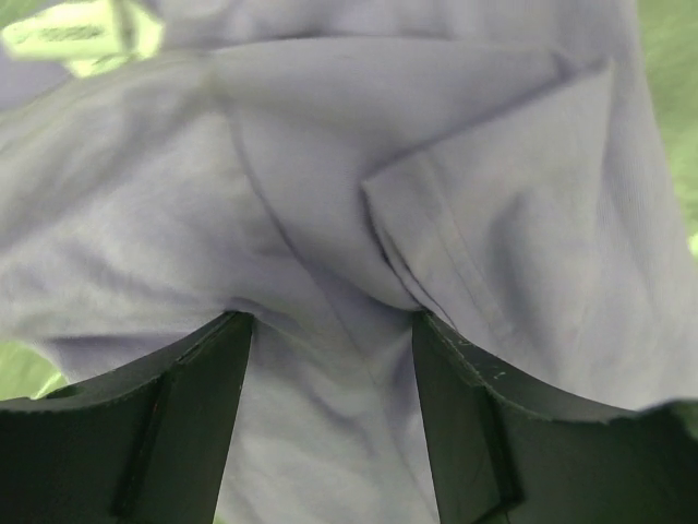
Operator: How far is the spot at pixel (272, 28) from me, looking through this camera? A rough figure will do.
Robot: Somewhere near 0.12 m.
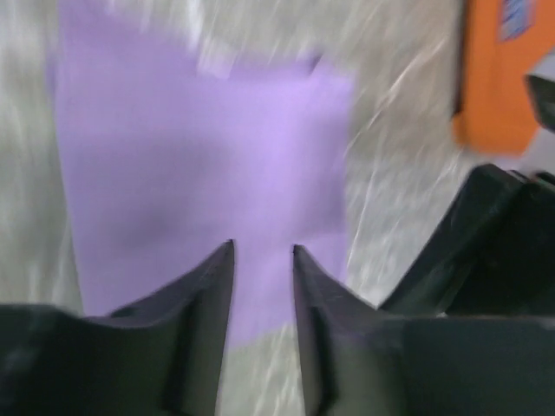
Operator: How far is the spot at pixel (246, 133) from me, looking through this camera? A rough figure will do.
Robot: Somewhere near 0.28 m.
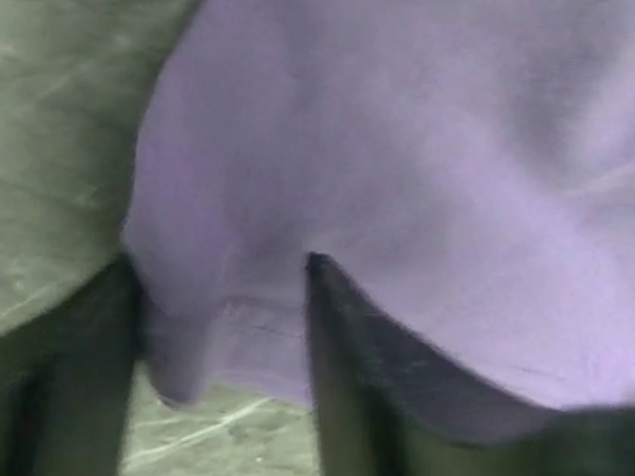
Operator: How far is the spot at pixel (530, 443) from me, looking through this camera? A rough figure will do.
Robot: Somewhere near 0.04 m.
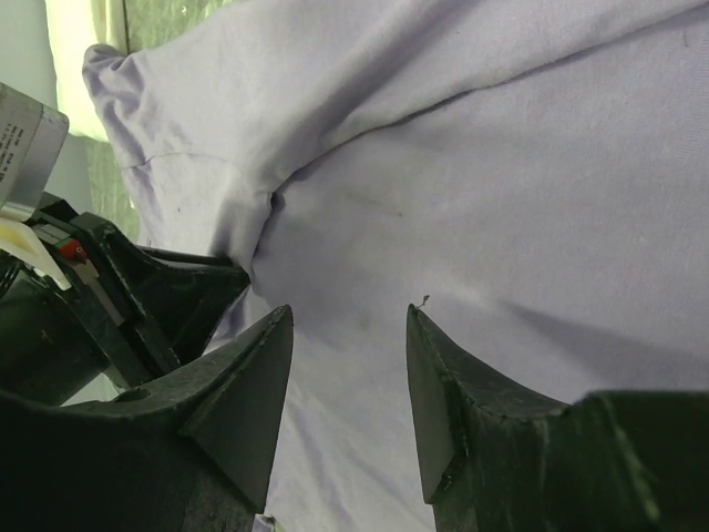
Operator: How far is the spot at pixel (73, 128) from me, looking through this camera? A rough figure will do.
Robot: Somewhere near 0.49 m.
